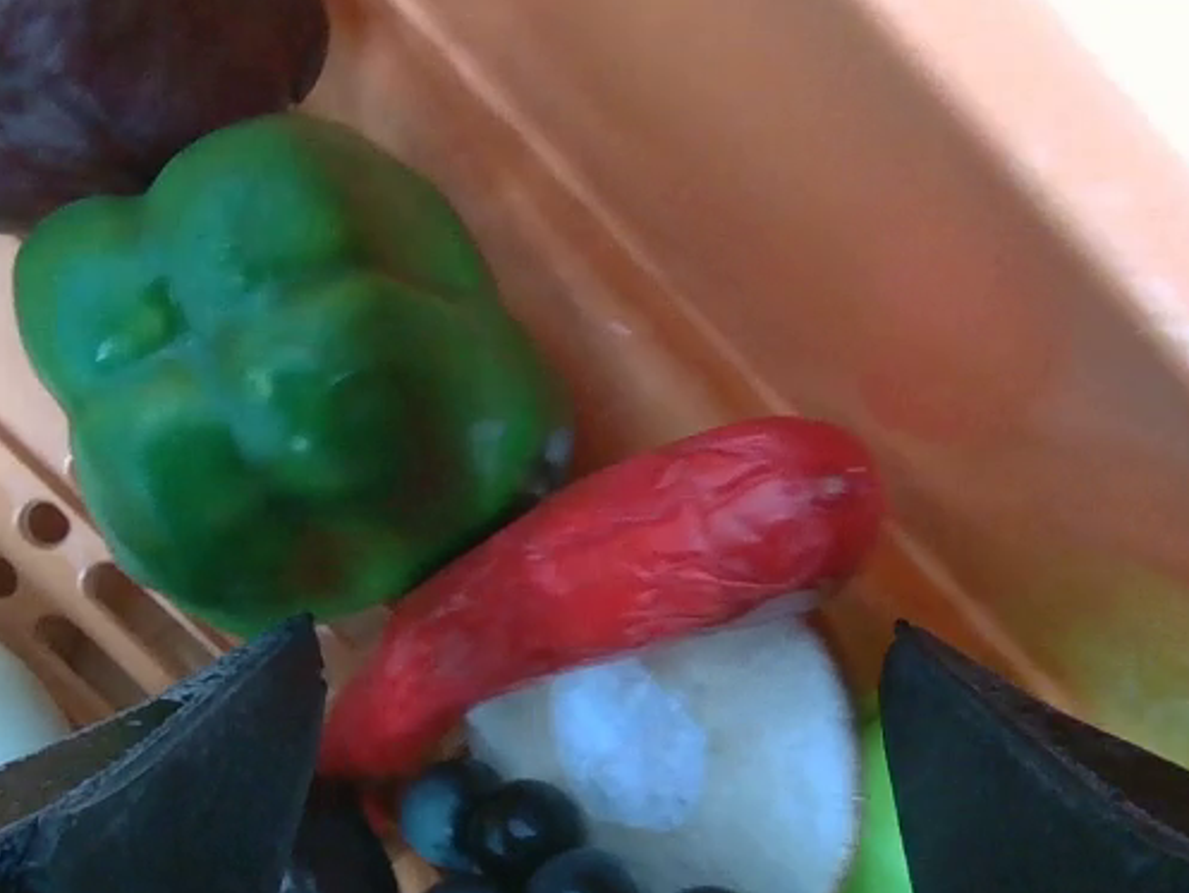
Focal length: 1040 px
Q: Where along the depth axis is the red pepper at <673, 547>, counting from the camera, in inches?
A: 4.8 inches.
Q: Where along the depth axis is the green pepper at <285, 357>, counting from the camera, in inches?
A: 4.6 inches.
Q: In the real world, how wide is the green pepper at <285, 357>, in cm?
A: 6.0 centimetres.
